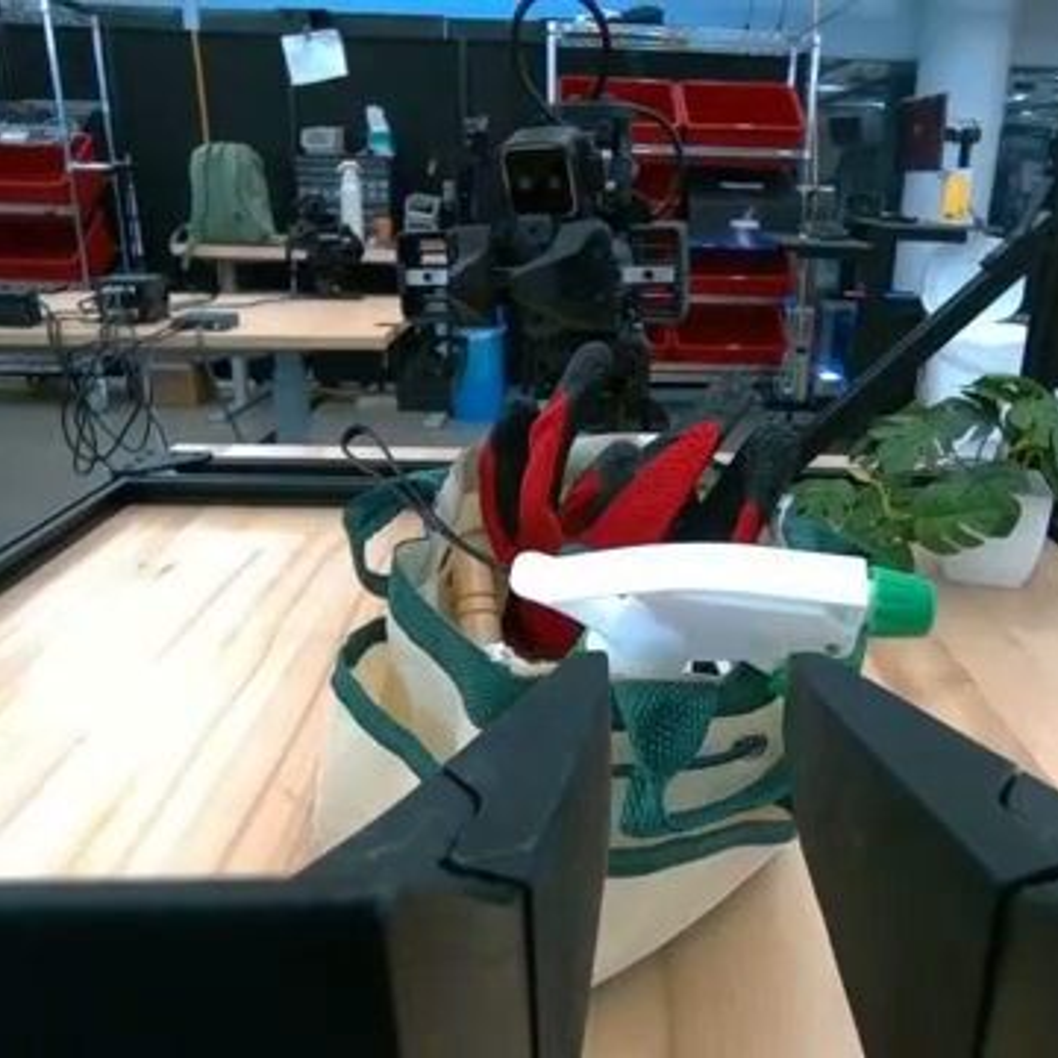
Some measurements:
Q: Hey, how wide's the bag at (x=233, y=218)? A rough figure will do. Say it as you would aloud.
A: Thirty centimetres
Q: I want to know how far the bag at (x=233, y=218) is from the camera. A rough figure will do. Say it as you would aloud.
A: Four hundred nine centimetres
